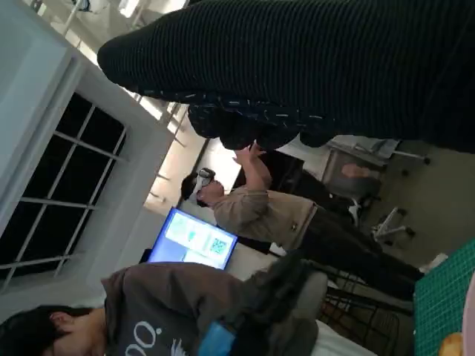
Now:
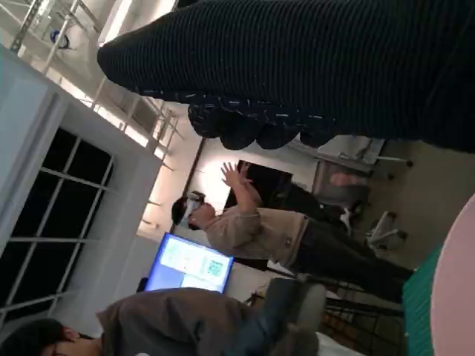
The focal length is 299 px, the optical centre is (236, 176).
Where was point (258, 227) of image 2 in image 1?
[265, 207]
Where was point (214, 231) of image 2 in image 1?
[221, 208]
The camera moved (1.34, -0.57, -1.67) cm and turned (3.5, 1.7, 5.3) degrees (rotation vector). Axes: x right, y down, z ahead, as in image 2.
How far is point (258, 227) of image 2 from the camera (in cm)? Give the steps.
Match in image 1: (265, 207)
Lens distortion: small
Without the rotation = (265, 207) rotated by (-3.5, -1.7, -5.3) degrees = (260, 223)
Disparity in y = 223 - 227 = -4 px, too small to triangulate
Depth by eye ≈ 138.4 cm
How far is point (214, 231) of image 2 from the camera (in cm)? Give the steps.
Match in image 1: (221, 208)
Lens distortion: small
Without the rotation = (221, 208) rotated by (-3.5, -1.7, -5.3) degrees = (216, 228)
Disparity in y = 228 - 231 = -3 px, too small to triangulate
Depth by eye ≈ 144.0 cm
